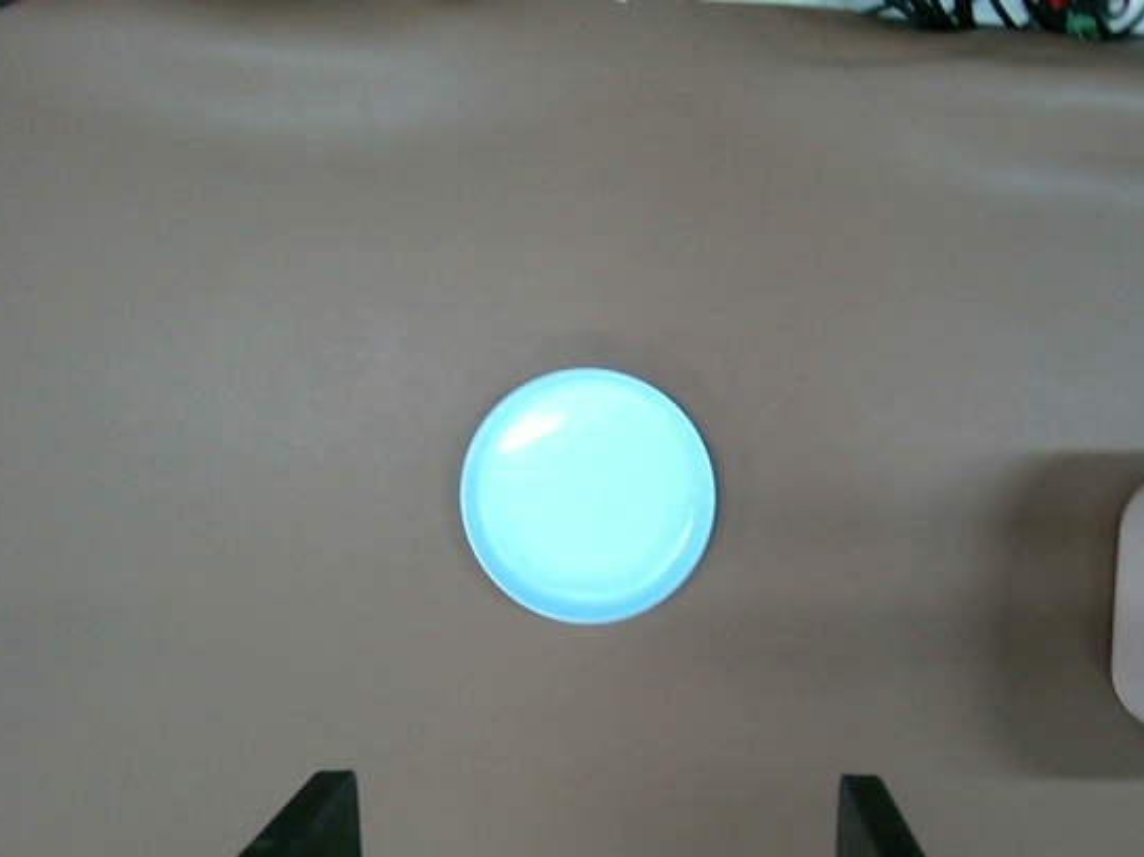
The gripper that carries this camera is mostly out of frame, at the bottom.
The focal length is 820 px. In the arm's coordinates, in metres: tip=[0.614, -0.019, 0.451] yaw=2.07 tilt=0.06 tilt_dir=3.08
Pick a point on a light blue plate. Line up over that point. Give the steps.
Light blue plate: pixel (588, 492)
Spot straight below the gripper: (618, 573)
Gap right in the picture ≈ -0.021 m
Gap up in the picture ≈ 0.062 m
Picture right, in the arm's axes = (cos(yaw), sin(yaw)) = (cos(2.07), sin(2.07)) = (-0.479, 0.878)
Picture up, in the arm's axes = (-sin(yaw), cos(yaw)) = (-0.878, -0.479)
Move = gap right × picture right + gap up × picture up = -0.021 × (-0.479, 0.878) + 0.062 × (-0.878, -0.479) = (-0.044, -0.048) m
Goal = tip + move = (0.614, -0.019) + (-0.044, -0.048) = (0.570, -0.067) m
Distance to move = √((-0.044)² + (-0.048)²) = 0.065 m
Lined up before moving (within 0.02 m)? 0.065 ≥ 0.02, so no
